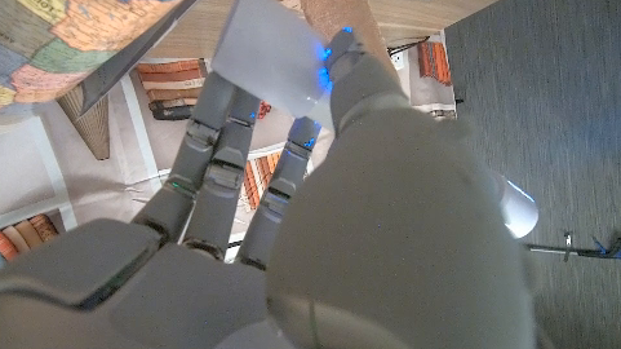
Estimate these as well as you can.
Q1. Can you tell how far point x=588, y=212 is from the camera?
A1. 62.7 inches.

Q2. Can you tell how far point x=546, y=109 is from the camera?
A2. 65.1 inches.

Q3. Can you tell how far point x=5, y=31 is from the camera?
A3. 6.3 inches.

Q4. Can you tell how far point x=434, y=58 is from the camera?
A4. 38.2 inches.

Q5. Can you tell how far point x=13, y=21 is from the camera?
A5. 6.0 inches.

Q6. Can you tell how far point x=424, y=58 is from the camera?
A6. 37.1 inches.

